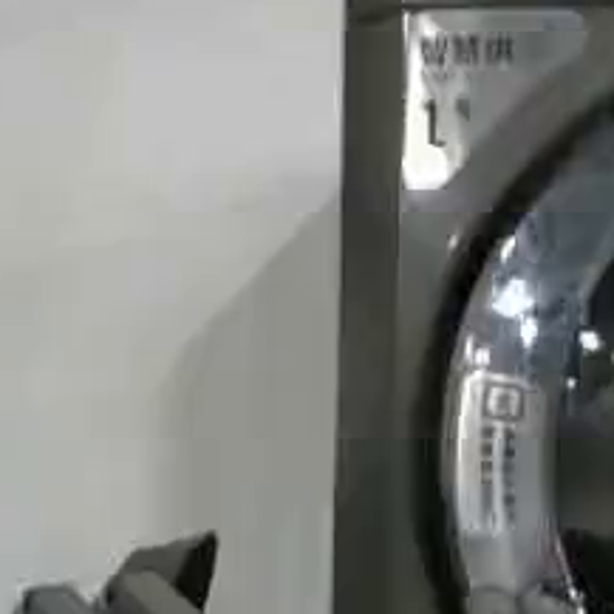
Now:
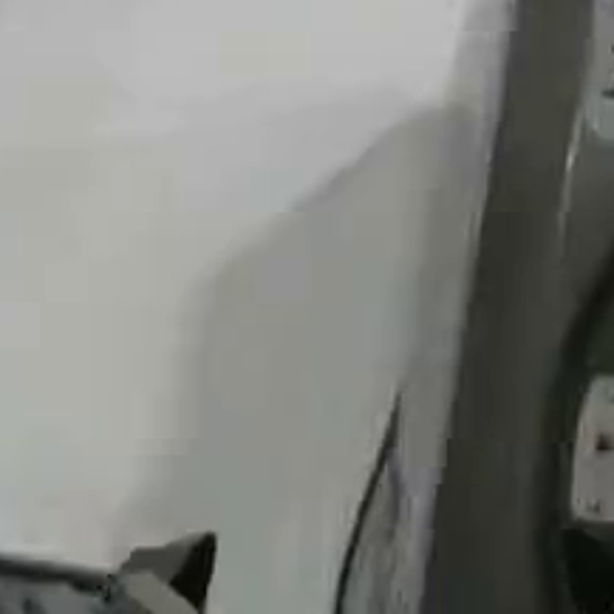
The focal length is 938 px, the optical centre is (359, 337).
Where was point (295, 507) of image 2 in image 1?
[286, 568]
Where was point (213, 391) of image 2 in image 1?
[195, 469]
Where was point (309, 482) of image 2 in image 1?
[296, 542]
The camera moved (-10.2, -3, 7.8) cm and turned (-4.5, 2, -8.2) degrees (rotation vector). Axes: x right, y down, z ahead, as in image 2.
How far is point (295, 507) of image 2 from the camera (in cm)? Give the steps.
Match in image 1: (286, 568)
Lens distortion: small
Without the rotation = (286, 568) rotated by (4.5, -2, 8.2) degrees = (228, 477)
Parallax in x = 228 - 295 = -67 px
Pixels from centre = 228 - 359 = -131 px
Depth = (focal length × move right - pixels from centre × move ahead) / parallax = (938 × (-10.2) - (-131) × 7.8) / (-67) = (-9567.6 - (-1021.8)) / (-67) = -8545.8 / (-67) = 127.5 cm
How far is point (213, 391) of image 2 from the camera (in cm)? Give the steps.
Match in image 1: (195, 469)
Lens distortion: small
Without the rotation = (195, 469) rotated by (4.5, -2, 8.2) degrees = (150, 368)
Parallax in x = 150 - 213 = -63 px
Pixels from centre = 150 - 359 = -209 px
Depth = (focal length × move right - pixels from centre × move ahead) / parallax = (938 × (-10.2) - (-209) × 7.8) / (-63) = (-9567.6 - (-1630.2)) / (-63) = -7937.4 / (-63) = 126.0 cm
